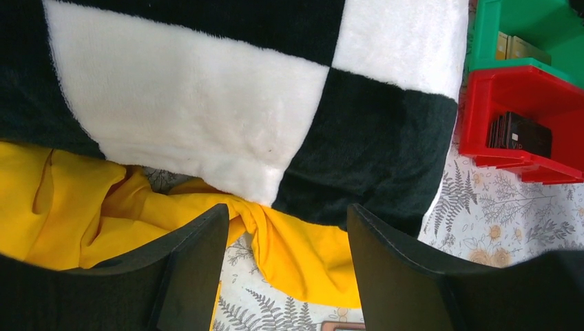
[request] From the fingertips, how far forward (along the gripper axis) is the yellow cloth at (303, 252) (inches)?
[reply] 1.8 inches
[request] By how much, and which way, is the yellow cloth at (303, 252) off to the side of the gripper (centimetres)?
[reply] right 1.2 centimetres
